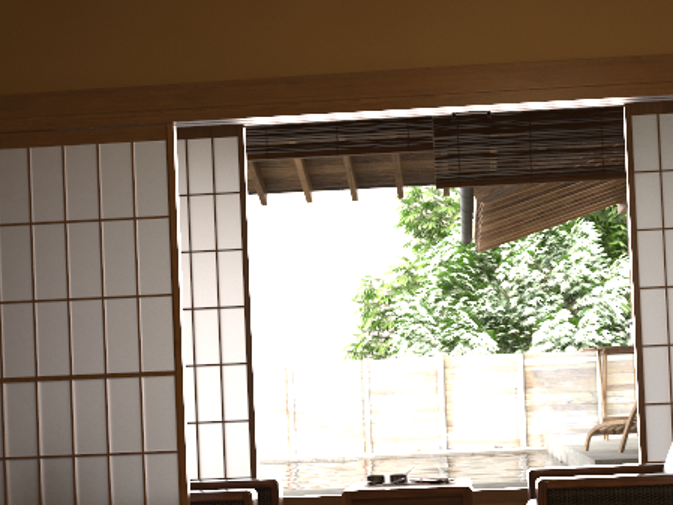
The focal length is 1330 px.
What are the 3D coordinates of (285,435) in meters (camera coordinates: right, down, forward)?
(-0.49, 1.75, 12.67)

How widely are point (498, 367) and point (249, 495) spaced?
297 inches

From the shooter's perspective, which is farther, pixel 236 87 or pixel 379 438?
pixel 379 438

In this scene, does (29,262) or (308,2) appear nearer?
(308,2)

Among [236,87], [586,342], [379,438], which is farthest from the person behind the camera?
[586,342]

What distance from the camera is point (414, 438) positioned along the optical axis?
12549 millimetres

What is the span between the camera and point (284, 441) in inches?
499

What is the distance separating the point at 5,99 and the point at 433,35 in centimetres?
163

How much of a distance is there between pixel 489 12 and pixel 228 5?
0.98 metres

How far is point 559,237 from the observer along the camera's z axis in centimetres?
1777

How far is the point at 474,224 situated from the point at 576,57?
5.84 meters

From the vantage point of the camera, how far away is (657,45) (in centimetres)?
493

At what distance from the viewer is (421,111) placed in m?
5.03

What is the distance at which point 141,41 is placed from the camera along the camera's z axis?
5.12m

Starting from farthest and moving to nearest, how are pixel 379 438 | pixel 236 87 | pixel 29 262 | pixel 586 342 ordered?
1. pixel 586 342
2. pixel 379 438
3. pixel 29 262
4. pixel 236 87

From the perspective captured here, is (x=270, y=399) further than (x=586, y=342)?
No

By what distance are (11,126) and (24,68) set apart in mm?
228

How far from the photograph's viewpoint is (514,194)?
8.82 meters

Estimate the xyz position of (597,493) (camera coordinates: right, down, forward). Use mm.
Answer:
(1020, 942, 5108)

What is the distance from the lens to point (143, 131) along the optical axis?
5.11 meters

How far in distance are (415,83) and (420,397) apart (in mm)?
7884

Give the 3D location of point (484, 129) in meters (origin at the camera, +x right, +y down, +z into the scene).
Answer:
(0.75, -0.61, 6.72)

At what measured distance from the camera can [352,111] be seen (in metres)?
5.00
